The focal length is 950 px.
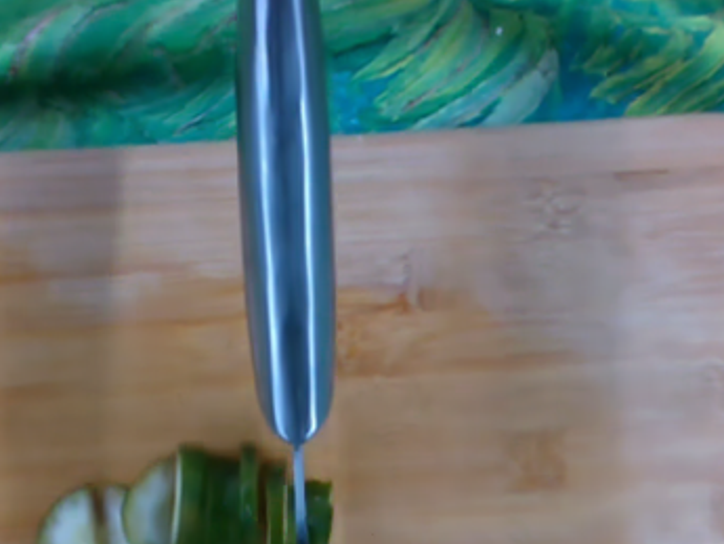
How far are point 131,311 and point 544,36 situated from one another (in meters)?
0.161

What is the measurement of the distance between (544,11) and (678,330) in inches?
4.39

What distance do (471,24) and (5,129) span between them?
0.512 feet

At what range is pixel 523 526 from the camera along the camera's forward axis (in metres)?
0.308

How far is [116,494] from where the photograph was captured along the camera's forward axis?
296 millimetres

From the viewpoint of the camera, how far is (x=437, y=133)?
31.1 cm

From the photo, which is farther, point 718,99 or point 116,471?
point 718,99

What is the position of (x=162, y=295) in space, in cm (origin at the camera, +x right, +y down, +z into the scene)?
(-6.4, 0.7, 30.1)

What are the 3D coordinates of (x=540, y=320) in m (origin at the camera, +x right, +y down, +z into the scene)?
(0.058, 0.016, 0.309)

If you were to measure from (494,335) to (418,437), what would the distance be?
0.136 ft

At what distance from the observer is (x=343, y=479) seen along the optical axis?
30.5cm

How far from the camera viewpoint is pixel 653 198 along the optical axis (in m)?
0.313

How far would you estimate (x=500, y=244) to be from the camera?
0.309 m

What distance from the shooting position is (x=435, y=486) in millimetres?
306

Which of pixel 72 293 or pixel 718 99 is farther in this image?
pixel 718 99

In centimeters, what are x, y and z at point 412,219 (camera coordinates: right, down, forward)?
(1.6, -1.7, 30.8)

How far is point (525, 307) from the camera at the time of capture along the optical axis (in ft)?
1.015

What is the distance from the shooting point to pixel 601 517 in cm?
31.0

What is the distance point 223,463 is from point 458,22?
0.528 feet

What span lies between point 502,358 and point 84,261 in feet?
0.453

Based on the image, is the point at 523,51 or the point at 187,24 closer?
the point at 187,24
